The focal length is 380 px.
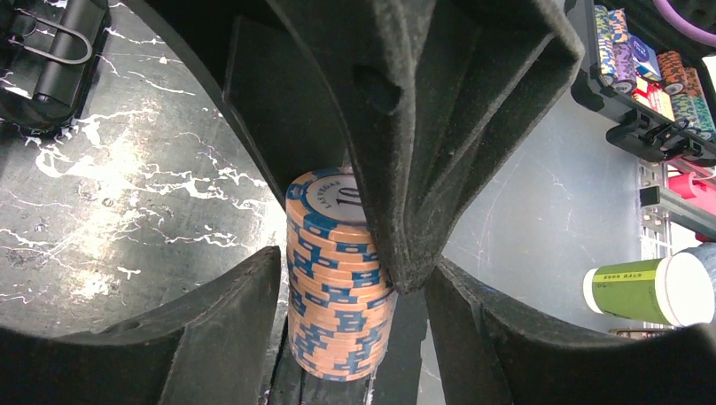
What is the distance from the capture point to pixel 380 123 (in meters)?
0.066

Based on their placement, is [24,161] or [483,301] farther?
[24,161]

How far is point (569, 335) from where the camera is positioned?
6.5 cm

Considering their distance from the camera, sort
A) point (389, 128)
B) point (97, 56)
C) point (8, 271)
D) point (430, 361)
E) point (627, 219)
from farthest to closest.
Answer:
point (627, 219)
point (430, 361)
point (97, 56)
point (8, 271)
point (389, 128)

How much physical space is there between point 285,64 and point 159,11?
0.035m

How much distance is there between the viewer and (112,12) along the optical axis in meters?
0.325

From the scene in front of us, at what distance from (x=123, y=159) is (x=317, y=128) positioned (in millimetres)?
250

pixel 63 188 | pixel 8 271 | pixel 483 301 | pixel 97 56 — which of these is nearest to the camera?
pixel 483 301

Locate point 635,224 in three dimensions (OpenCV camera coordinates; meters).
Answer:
(0.440, 0.035, 0.602)

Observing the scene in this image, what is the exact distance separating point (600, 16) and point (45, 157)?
0.721m

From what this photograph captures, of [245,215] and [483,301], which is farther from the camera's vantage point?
[245,215]

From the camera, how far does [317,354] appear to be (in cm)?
13.2

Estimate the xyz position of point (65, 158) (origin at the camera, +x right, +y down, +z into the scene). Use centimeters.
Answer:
(-22.4, -3.4, 28.9)

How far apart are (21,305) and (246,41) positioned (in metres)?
0.283

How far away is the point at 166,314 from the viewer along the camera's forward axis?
0.265ft

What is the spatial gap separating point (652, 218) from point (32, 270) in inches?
31.62

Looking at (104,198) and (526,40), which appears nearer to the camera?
(526,40)

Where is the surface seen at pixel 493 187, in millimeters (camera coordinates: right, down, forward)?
(169, -19, 480)

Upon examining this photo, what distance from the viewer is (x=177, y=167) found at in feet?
1.060

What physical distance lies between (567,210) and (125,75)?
547 mm

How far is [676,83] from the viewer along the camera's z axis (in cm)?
64.0

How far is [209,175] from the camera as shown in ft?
1.095

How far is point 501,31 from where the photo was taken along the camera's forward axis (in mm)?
82
